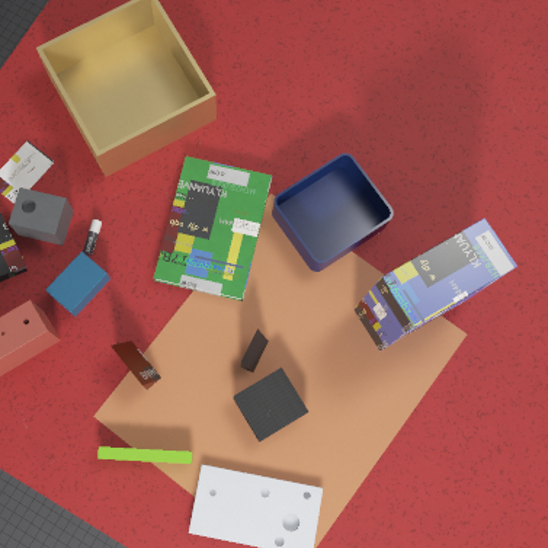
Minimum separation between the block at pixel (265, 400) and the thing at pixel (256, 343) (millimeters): 16
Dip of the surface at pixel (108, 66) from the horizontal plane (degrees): 0
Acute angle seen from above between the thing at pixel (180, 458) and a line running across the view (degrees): 2
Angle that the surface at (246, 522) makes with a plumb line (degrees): 90
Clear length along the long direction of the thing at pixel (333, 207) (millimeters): 126
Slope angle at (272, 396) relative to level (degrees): 0
